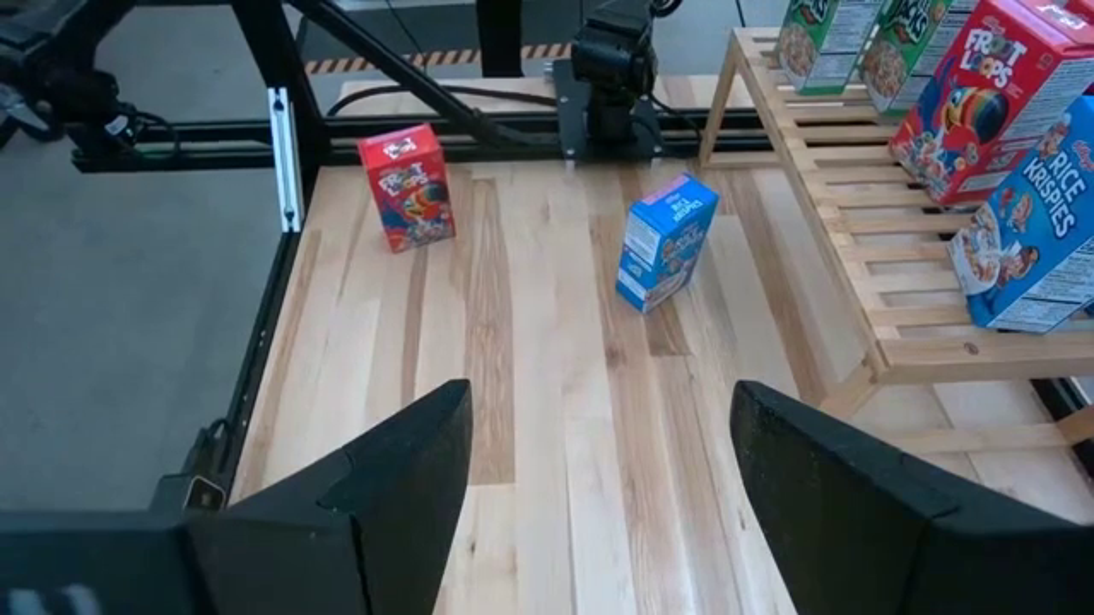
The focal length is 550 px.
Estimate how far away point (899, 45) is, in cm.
45.5
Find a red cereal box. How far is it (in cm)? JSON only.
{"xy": [400, 154], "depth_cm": 52.3}
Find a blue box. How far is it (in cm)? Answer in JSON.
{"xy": [670, 216], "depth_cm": 47.9}
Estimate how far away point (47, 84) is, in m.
0.58
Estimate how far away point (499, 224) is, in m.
0.64
